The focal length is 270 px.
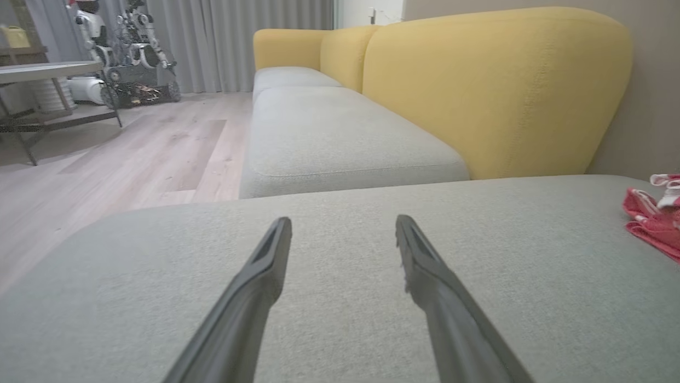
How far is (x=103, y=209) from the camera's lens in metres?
1.021

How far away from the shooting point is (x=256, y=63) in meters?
2.635

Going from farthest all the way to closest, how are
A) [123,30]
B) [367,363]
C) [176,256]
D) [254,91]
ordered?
1. [123,30]
2. [254,91]
3. [176,256]
4. [367,363]

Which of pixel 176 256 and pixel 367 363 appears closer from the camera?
pixel 367 363

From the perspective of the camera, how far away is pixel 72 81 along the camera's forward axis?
2.512 metres

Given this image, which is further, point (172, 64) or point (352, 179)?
point (172, 64)

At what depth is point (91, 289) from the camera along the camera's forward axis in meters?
0.249

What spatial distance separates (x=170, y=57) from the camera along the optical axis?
284.4cm

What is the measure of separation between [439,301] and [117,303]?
292 mm

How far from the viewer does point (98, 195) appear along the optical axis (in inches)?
43.97

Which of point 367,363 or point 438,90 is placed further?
point 438,90

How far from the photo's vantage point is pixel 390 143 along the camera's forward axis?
2.236 feet

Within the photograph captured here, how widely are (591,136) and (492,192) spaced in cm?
44.5

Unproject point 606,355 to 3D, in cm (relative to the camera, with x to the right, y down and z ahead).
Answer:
(20.9, 12.8, 19.1)

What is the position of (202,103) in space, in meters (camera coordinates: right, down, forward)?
(-1.419, -0.914, 2.784)

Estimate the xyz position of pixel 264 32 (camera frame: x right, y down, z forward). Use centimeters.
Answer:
(-71.4, -150.4, 254.8)

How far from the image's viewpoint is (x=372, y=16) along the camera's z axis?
211.2 centimetres

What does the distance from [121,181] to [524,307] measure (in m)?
1.555

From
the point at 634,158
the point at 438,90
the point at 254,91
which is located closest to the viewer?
the point at 634,158

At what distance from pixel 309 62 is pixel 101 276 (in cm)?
269.8

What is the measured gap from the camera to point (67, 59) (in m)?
2.783

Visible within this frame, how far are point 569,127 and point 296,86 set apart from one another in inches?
45.61

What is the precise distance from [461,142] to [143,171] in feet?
4.735
